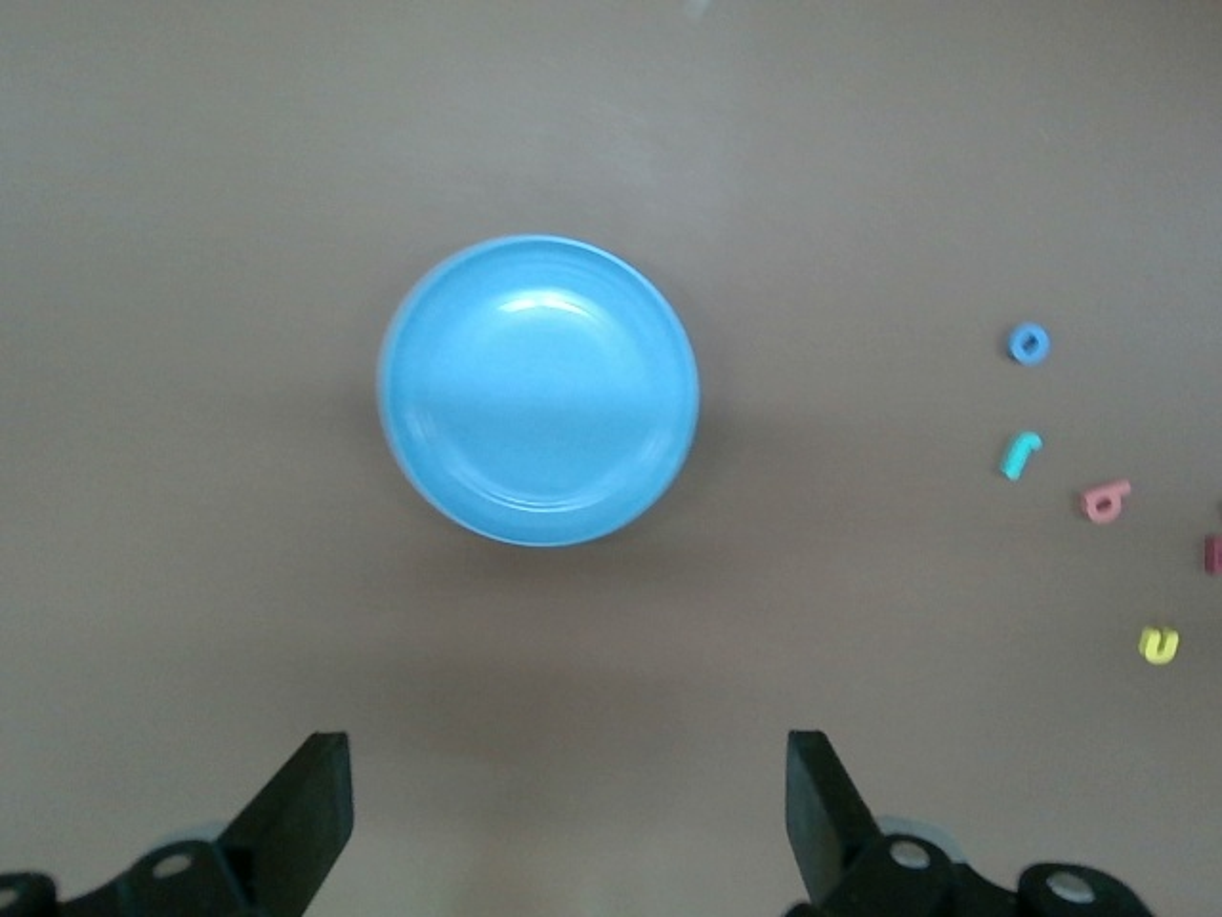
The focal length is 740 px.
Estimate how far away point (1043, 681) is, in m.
0.559
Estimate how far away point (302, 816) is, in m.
0.127
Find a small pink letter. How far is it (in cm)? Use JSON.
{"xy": [1100, 501], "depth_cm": 52.1}
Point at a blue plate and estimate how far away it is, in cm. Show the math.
Pixel: (541, 390)
Edge pixels: (379, 391), (697, 391)
Apparent size = 697 - 379 = 318 px
True size ≈ 19.9 cm
Distance from the camera = focal length × true size / apparent size = 740 × 19.9 / 318 = 46.3 cm
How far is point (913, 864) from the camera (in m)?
0.101
